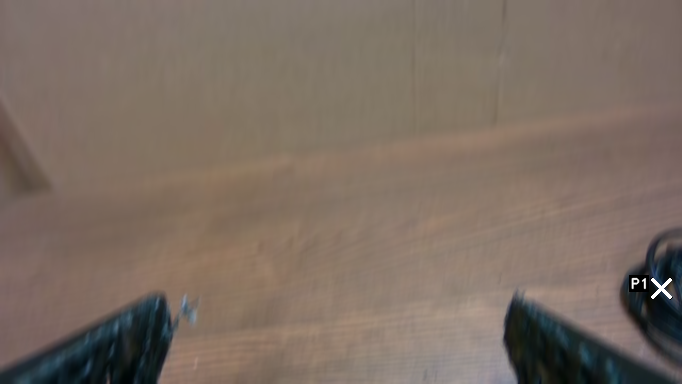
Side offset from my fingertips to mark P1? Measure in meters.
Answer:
For mark P1: 0.236m to the right.
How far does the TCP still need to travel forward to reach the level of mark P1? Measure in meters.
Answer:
0.126m along the approach axis.
